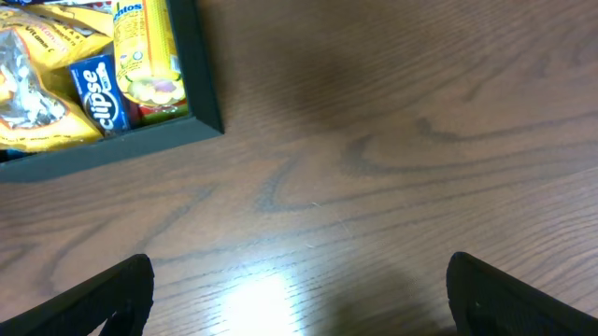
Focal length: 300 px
Between the surface at <130, 39> and the surface at <406, 315>, which is further from where the shot was taken?
That's the surface at <406, 315>.

Between the surface at <121, 140> and the surface at <552, 74>, which is further from where the shot was taken?
That's the surface at <552, 74>.

How far from the camera would you say the surface at <517, 272> is?
Depth: 283 millimetres.

How far away from the viewer does the surface at <284, 106> sit?
Approximately 304 millimetres.

Estimate the distance between the camera and the surface at <533, 257>.
Estimated at 283 millimetres.

